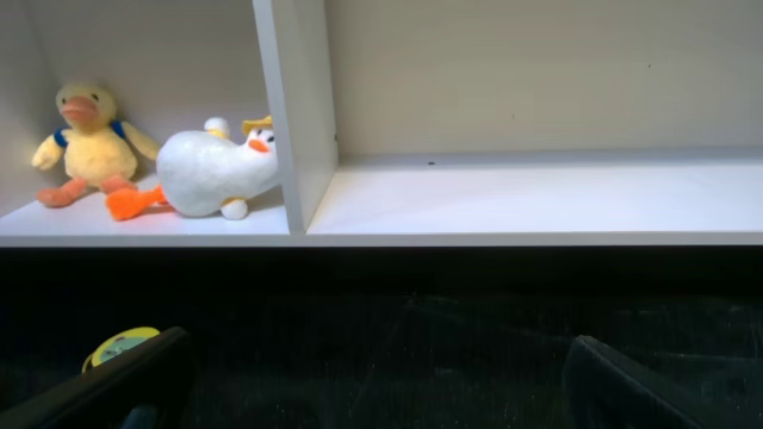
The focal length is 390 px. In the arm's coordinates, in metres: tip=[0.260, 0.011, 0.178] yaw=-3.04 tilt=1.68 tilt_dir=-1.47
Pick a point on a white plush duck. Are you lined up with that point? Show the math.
White plush duck: at (215, 169)
Where the gripper would land if lowered straight down: below the image
Error right in the image ≈ -0.172 m
Error up in the image ≈ 0.246 m
Image right, in the arm's axes = (cos(yaw), sin(yaw)) = (cos(-3.04), sin(-3.04)) = (-0.995, -0.101)
Image up, in the arm's axes = (-sin(yaw), cos(yaw)) = (0.101, -0.995)
Move = error right · image right + error up · image up = -0.172 · (-0.995, -0.101) + 0.246 · (0.101, -0.995) = (0.196, -0.227) m
Target = tip + move = (0.260, 0.011) + (0.196, -0.227) = (0.456, -0.216) m
Length of the move = √(0.196² + (-0.227)²) = 0.300 m
Lined up (within 0.02 m)? 0.300 ≥ 0.02, so no
